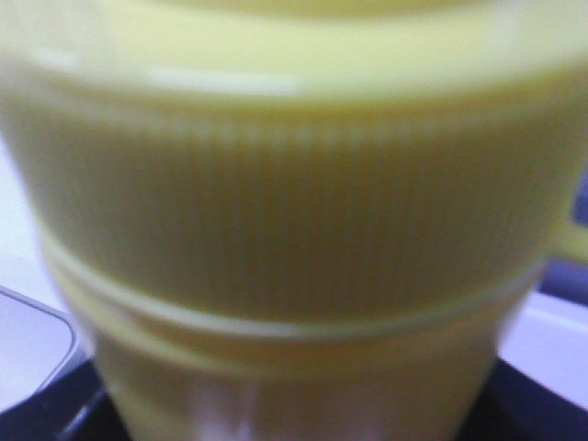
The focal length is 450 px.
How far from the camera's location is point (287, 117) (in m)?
0.087

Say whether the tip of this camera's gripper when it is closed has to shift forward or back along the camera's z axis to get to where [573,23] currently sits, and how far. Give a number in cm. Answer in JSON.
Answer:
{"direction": "forward", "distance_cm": 1.8}

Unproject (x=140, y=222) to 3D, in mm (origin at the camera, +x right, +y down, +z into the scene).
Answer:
(-28, 2, 83)

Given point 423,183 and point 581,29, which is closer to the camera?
point 423,183

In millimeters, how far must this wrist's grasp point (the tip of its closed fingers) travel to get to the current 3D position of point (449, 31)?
90

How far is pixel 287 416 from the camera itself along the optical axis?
67mm

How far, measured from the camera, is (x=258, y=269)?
0.075m

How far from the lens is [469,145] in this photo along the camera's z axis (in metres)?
0.092

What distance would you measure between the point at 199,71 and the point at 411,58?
0.050 m

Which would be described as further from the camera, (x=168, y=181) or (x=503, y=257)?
(x=503, y=257)

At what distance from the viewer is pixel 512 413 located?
5.9 centimetres

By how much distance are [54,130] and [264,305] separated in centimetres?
5.9

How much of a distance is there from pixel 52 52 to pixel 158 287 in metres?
0.064

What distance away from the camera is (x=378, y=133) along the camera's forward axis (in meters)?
0.086

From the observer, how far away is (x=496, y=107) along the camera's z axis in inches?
3.95

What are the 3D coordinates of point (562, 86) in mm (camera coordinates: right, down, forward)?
(69, -31, 116)

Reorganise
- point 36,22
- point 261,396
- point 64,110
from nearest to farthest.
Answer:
point 261,396, point 64,110, point 36,22

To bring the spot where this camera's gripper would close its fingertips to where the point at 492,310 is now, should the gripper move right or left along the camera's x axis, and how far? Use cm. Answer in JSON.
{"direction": "right", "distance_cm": 4.2}

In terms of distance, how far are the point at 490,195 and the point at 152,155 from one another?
0.225ft

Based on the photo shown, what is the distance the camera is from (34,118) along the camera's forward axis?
0.098 meters

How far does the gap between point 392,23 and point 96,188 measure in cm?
9.0

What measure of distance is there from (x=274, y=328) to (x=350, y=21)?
8.5cm

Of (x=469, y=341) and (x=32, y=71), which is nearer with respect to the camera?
(x=469, y=341)

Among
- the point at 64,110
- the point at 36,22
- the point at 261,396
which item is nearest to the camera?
the point at 261,396

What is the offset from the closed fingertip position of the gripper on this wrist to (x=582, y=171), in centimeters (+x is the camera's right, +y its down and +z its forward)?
(8.0, -4.3, 1.3)

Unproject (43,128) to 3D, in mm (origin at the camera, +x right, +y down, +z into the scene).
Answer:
(-52, -17, 97)

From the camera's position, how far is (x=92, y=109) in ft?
0.300
